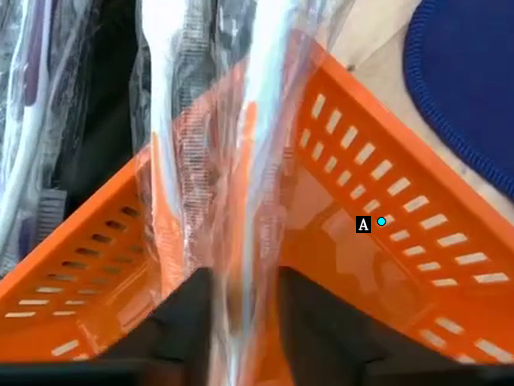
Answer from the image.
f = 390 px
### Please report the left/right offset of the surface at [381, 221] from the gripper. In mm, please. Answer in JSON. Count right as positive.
{"right_mm": 53}

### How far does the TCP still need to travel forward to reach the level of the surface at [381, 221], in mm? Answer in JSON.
{"estimate_mm": 32}

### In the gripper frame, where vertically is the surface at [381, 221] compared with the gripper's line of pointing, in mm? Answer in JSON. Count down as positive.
{"down_mm": -5}

